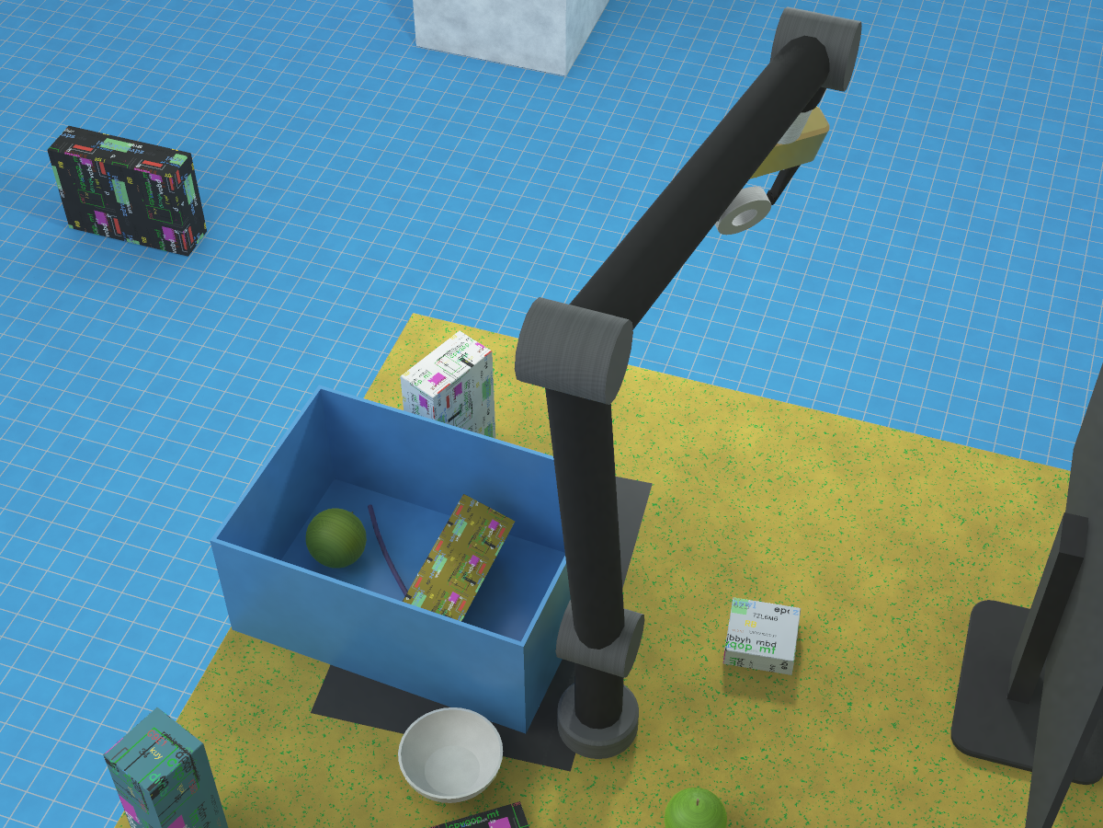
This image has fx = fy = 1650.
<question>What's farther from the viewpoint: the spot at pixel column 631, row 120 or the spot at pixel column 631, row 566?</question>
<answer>The spot at pixel column 631, row 120, by depth.</answer>
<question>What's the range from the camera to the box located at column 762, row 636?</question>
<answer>The camera is 1.92 meters from the box located at column 762, row 636.</answer>
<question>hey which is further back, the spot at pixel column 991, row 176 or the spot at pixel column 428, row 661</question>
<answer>The spot at pixel column 991, row 176 is further.</answer>
